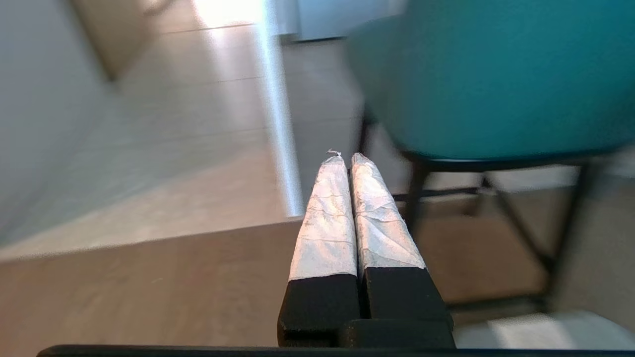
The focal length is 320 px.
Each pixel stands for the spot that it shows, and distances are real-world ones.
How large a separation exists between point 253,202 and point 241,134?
453 millimetres

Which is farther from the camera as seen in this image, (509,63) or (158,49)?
(158,49)

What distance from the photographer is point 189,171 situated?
4.203 ft

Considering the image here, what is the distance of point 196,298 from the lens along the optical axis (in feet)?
2.861

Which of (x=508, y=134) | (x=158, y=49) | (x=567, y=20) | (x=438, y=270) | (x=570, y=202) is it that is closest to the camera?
(x=567, y=20)

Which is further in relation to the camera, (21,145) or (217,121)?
(217,121)

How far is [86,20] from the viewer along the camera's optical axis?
71.65 inches

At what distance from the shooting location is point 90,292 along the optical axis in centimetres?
90.2

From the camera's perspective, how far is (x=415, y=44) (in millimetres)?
307

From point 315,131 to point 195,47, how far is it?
148.3 centimetres

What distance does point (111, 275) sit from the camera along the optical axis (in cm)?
94.1

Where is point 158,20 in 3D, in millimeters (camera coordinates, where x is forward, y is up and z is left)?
(2888, 1476, 1449)

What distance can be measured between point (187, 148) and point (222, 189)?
35.0 centimetres

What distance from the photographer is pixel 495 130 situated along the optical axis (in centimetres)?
34.1

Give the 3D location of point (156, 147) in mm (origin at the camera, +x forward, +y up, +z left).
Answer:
(1429, 160, 724)

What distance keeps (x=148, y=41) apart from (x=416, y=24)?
2831 millimetres

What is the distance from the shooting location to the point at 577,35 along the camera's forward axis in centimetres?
25.6

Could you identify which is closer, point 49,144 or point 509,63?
point 509,63

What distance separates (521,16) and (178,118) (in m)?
1.619

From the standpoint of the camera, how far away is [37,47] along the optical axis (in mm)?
1341

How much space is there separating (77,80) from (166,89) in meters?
0.432

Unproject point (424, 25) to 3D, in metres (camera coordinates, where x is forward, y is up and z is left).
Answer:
(0.288, 0.142, -0.095)

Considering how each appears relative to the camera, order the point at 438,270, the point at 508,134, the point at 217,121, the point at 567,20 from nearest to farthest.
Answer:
the point at 567,20 < the point at 508,134 < the point at 438,270 < the point at 217,121
